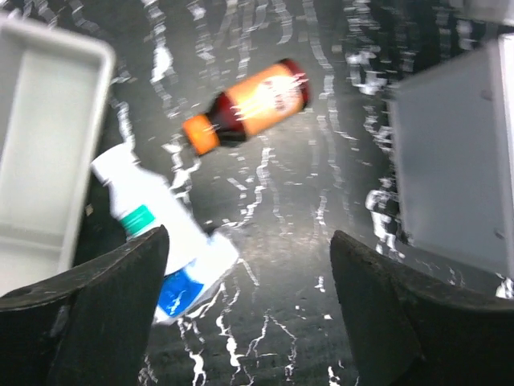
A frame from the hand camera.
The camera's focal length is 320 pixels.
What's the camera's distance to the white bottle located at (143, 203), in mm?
Looks like 223mm.

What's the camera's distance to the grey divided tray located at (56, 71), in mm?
Looks like 241mm.

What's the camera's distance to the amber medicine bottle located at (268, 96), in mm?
Looks like 235mm.

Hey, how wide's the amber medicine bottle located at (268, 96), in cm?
I'd put it at 3.9cm.

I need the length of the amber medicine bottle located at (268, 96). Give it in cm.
I'd say 10.2cm.

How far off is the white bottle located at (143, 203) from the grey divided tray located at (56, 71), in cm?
Around 12.7cm.

